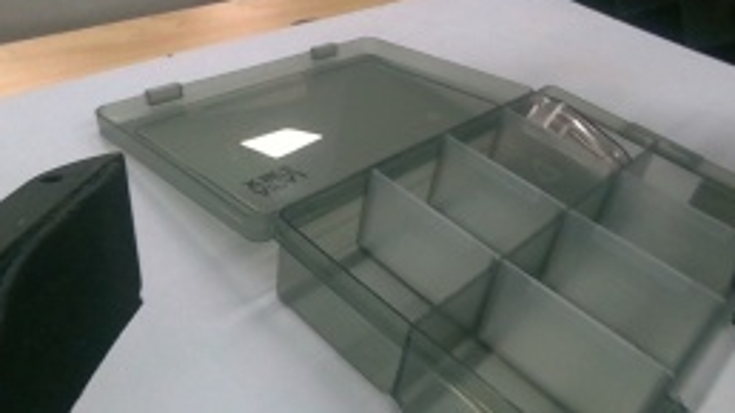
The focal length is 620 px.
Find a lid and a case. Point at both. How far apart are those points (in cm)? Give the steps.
Lid: at (254, 135), depth ~ 32.2 cm
Case: at (477, 200), depth ~ 27.3 cm
Offset in the image plane ~ 11.1 cm
Depth offset = 32.2 - 27.3 = 4.9 cm
Straight-line distance = sqrt(offset in the image plane**2 + depth offset**2) = sqrt(11.1**2 + 4.9**2) = 12.1 cm
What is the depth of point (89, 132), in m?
0.312
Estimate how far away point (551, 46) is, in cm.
50.0
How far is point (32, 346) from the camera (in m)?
0.067
